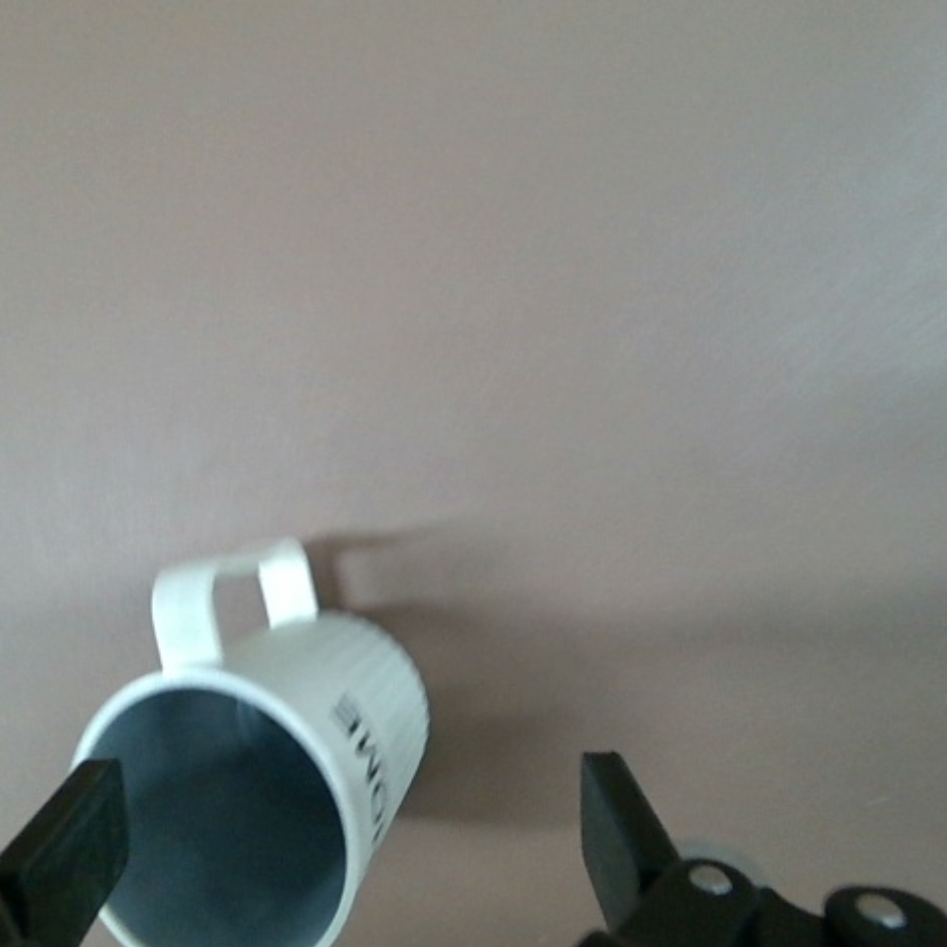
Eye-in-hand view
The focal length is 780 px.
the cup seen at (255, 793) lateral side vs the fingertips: Left
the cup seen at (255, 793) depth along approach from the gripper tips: 8.6 cm
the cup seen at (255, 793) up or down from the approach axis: Down
